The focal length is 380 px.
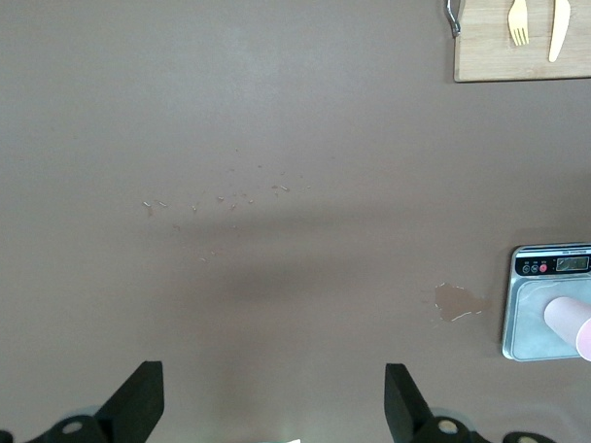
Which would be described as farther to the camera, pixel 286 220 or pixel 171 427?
pixel 171 427

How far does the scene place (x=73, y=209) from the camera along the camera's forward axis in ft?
1.80

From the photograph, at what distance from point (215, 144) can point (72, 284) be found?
30.9 centimetres

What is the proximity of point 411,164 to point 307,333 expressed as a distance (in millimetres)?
317

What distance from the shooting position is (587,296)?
60.2 cm

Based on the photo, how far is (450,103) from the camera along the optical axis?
1.809 feet

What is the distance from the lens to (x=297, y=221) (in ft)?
1.89

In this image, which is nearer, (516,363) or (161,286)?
(161,286)

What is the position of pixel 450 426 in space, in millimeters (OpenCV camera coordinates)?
(43, 57, 101)

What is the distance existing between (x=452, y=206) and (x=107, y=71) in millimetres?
537

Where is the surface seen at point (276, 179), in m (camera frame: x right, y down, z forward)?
(-0.028, -0.062, 0.560)

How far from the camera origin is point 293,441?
666 mm

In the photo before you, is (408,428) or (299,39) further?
(299,39)

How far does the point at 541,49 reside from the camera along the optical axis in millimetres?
536

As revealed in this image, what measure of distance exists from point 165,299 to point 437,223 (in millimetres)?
445

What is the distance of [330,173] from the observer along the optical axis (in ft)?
1.85

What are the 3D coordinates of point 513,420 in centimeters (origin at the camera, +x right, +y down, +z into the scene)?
(41.0, 37.4, 68.9)

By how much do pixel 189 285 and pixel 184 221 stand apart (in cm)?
10.1

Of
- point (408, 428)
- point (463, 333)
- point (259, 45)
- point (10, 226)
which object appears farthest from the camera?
point (463, 333)

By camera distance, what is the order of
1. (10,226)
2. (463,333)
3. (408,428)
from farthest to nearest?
1. (463,333)
2. (10,226)
3. (408,428)

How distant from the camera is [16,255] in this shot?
22.03 inches

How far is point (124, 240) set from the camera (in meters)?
0.56

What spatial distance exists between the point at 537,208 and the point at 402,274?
0.785ft
